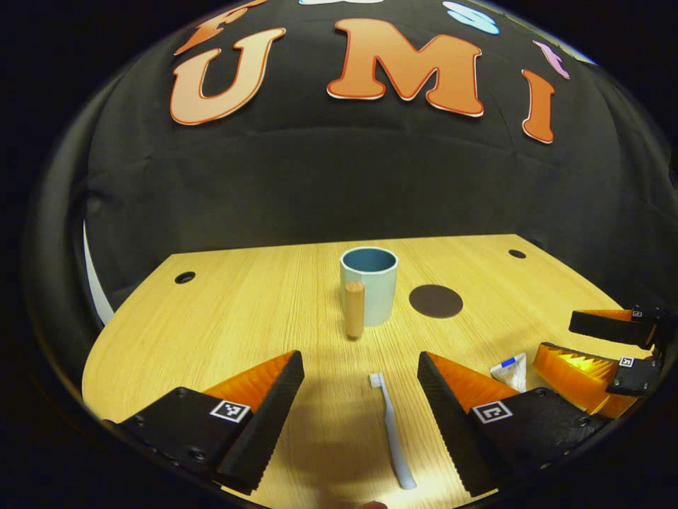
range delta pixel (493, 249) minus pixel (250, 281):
8 centimetres.
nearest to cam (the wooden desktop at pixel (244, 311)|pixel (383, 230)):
The wooden desktop at pixel (244, 311).
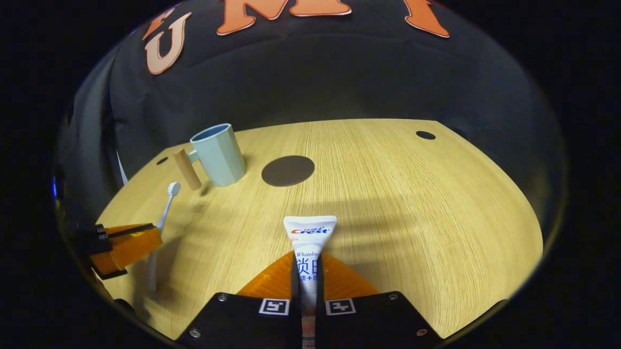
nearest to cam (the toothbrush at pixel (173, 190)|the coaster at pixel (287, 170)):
The toothbrush.
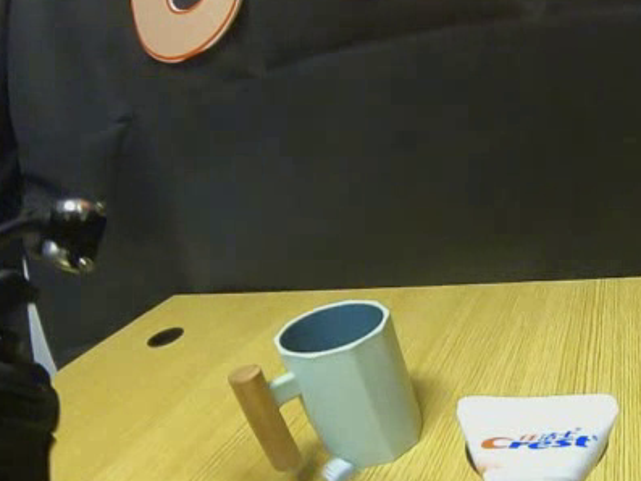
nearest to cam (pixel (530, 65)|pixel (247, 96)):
Pixel (530, 65).
